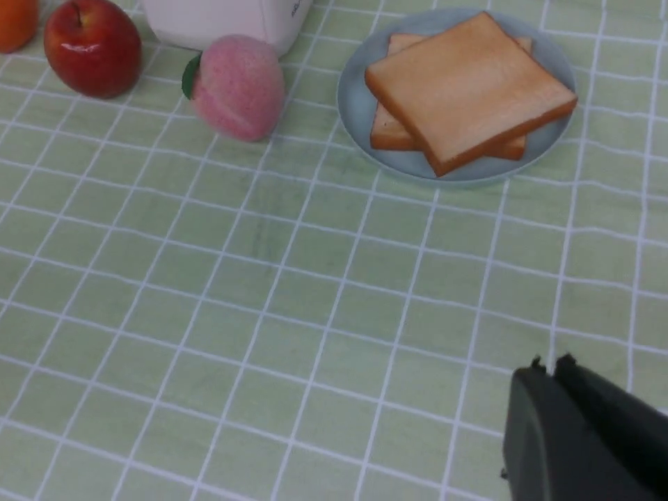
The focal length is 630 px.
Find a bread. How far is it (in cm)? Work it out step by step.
Location: (464, 88)
Endpoints: (400, 123), (532, 58)
Size in the image = sqrt((532 - 400)**2 + (123 - 58)**2) = 147 px
Real size ~ 11.4 cm
Distance = focal length * real size / size in the image = 630 * 11.4 / 147 = 48.9 cm
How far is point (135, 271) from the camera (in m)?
0.478
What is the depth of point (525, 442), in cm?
9.1
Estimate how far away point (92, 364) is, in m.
0.444
